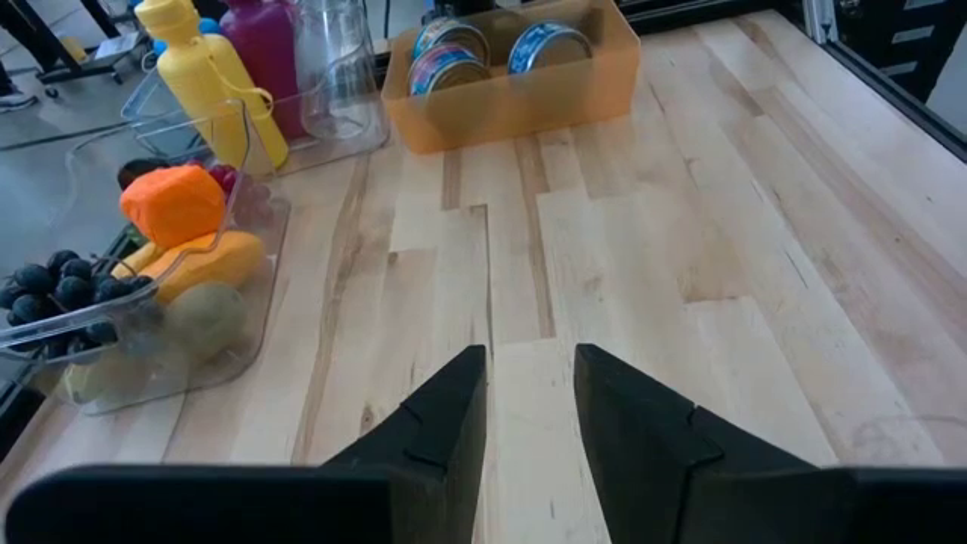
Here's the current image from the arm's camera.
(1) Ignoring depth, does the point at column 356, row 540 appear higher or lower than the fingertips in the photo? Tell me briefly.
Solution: In the photo, the point at column 356, row 540 appears lower than the fingertips.
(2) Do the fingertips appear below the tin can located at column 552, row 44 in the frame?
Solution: Yes.
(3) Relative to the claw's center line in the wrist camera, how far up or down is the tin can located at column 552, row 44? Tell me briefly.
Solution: Target offset 105mm up.
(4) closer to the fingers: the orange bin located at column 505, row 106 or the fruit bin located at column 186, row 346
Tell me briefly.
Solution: the fruit bin
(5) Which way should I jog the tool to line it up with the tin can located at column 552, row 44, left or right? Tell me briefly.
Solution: Right, I think.
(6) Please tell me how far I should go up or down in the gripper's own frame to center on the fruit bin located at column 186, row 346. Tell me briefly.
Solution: Shift 106mm down.
